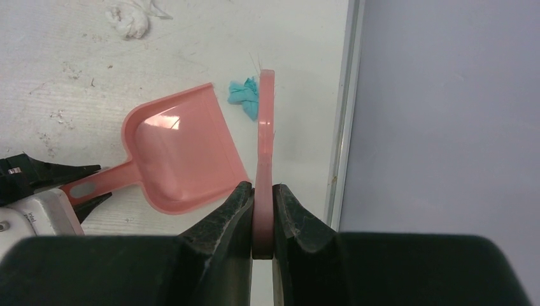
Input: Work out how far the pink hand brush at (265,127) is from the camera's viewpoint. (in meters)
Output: 0.165 meters, roughly.
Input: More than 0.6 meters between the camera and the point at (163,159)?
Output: no
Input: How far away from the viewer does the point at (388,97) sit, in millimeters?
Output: Around 390 millimeters.
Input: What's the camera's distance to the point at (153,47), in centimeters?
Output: Around 34.9 centimeters.
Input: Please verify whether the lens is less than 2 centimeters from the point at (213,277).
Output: no
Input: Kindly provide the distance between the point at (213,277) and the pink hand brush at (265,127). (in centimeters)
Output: About 12.1 centimeters apart.
